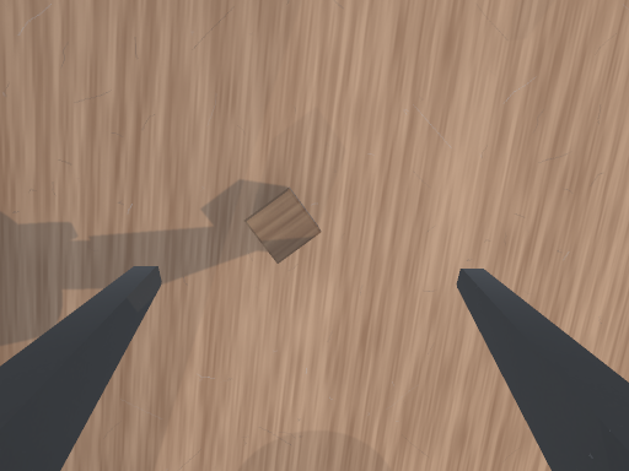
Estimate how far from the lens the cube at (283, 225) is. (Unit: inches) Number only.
5.5

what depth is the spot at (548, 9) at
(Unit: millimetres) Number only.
155

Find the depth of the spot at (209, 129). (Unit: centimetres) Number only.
15.5

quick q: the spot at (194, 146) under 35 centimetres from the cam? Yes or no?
yes

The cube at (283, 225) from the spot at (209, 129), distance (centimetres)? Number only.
5.9

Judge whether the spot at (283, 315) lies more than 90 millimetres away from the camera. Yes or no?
yes

